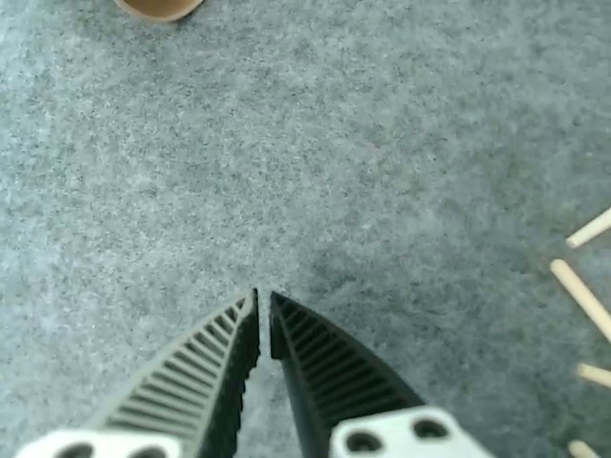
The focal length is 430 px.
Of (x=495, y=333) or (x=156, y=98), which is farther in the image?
(x=156, y=98)

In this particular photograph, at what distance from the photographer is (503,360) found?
0.157m

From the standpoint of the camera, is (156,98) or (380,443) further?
(156,98)

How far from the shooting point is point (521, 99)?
17.5 centimetres

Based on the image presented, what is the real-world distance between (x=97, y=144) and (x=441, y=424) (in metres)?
0.175

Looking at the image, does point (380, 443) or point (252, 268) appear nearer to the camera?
point (380, 443)

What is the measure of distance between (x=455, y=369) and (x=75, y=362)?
146mm

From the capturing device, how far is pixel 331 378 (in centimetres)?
9.2

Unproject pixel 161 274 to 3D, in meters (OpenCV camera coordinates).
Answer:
(-0.057, 0.018, 0.174)

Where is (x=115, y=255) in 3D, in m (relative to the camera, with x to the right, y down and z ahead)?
(-0.077, 0.010, 0.177)

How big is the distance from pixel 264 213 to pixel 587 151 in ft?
0.425

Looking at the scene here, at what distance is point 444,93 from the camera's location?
0.585 feet

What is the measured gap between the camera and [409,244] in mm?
168

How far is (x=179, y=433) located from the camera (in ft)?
0.254

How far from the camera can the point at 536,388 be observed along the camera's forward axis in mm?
155

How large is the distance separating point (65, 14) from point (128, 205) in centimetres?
10.0

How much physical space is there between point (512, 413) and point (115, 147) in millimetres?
188

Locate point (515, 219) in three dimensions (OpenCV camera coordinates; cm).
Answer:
(8.1, -0.4, 16.7)

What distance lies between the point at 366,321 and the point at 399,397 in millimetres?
80

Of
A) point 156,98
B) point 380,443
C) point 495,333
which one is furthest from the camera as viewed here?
point 156,98

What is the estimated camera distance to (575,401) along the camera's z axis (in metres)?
0.153

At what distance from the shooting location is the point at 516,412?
0.504 ft

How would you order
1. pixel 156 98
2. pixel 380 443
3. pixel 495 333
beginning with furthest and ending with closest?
pixel 156 98, pixel 495 333, pixel 380 443
